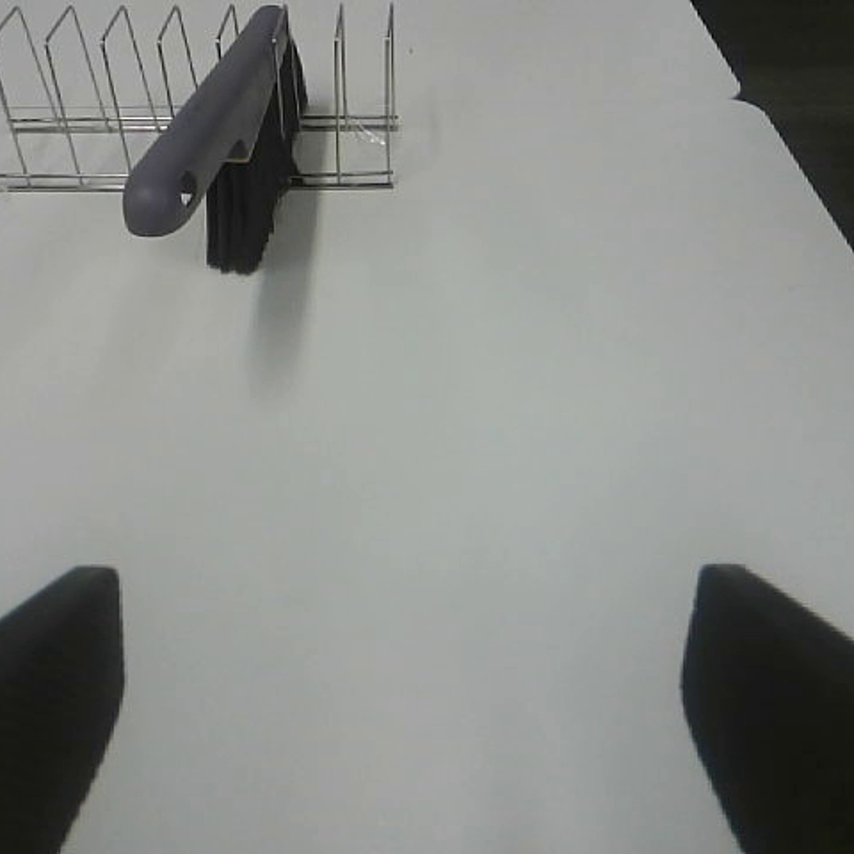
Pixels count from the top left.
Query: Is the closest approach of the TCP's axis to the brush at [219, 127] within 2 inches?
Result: No
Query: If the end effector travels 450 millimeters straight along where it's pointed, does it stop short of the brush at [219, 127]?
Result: No
